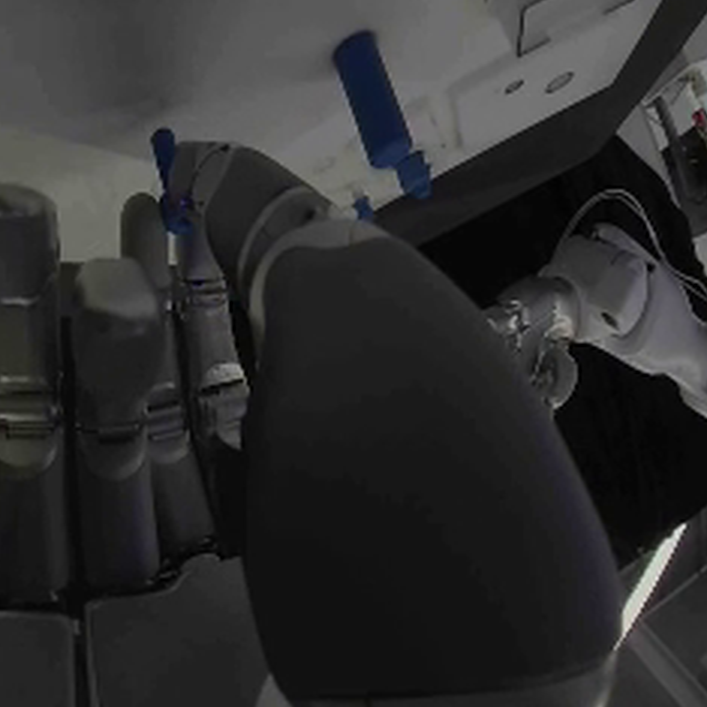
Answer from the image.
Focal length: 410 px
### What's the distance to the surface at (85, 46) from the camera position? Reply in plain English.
It's 7.0 cm away.

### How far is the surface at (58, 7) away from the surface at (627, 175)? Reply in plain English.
About 163.2 cm apart.

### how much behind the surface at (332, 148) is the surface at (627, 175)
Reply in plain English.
by 101.1 cm

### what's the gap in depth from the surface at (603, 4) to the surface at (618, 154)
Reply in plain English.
My estimate is 109.9 cm.

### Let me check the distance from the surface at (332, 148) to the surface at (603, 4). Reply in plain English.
Best guess: 15.5 cm.

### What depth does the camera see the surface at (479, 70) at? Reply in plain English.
20.2 cm.

